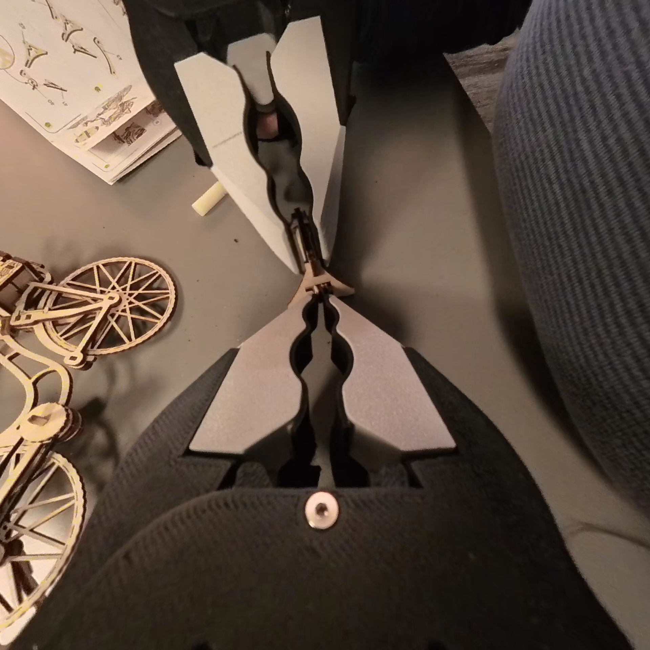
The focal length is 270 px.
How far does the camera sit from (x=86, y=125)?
20.9 cm

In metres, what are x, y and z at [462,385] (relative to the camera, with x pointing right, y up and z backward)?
(0.071, -0.031, -0.141)

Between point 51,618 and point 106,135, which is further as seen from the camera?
point 106,135

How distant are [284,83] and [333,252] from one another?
84 mm

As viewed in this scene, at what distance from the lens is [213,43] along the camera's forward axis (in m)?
0.118

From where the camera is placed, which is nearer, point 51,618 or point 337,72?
point 51,618

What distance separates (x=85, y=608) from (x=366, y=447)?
0.181ft

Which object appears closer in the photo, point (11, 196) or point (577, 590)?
point (577, 590)

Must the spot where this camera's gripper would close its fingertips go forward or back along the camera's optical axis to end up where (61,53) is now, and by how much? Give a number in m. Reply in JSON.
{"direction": "forward", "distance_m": 0.067}

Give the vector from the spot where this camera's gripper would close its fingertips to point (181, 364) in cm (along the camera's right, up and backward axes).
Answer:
(-8.2, -3.8, -0.4)

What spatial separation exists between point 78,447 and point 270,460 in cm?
14.3

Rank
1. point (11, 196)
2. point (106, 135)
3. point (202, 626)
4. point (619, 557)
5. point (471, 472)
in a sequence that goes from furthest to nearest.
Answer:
point (11, 196) > point (106, 135) > point (619, 557) > point (471, 472) > point (202, 626)

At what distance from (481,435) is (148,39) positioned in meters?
0.190

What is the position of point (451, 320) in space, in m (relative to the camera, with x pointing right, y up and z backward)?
(0.071, 0.003, -0.153)

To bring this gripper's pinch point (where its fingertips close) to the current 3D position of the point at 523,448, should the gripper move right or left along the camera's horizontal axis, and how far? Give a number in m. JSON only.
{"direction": "right", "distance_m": 0.094}

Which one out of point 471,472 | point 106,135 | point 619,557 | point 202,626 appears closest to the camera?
point 202,626

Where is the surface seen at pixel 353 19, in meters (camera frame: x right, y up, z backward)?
(0.012, 0.127, -0.114)

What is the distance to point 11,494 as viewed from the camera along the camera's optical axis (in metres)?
0.112

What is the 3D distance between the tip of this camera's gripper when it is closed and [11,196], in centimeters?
26.4

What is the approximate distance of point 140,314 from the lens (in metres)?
0.167

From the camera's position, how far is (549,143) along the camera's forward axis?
11.2 cm

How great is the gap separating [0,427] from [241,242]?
0.557 feet

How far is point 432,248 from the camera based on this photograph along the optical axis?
169 mm

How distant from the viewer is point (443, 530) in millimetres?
48

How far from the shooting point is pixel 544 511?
5.4cm

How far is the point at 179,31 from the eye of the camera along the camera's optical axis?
11.3 cm

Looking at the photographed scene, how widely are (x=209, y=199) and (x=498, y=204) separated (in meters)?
0.191
